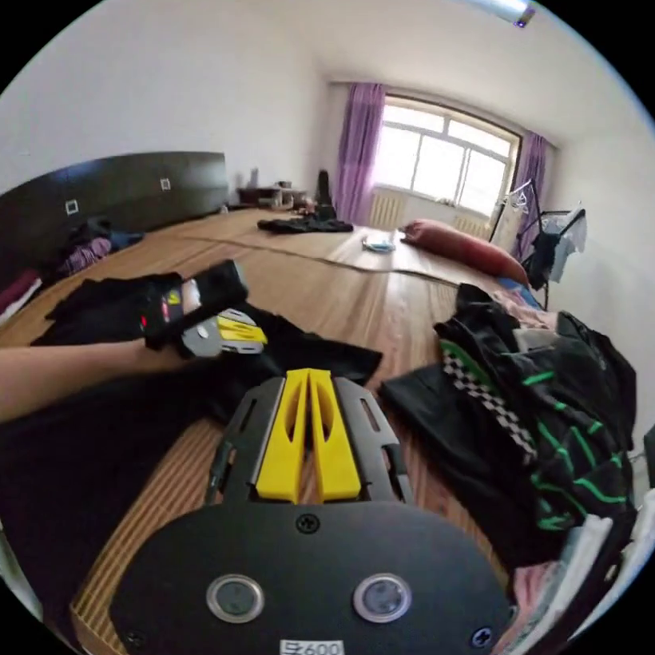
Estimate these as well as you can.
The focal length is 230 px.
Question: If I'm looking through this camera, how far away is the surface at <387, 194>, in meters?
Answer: 4.082 meters

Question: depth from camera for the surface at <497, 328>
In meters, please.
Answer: 0.447 meters

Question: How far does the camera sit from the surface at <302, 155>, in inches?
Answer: 131.9 inches

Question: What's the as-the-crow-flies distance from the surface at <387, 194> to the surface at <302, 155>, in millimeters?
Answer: 1819 millimeters

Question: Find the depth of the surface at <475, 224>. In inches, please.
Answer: 143.2 inches

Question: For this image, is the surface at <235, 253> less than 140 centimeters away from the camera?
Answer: yes

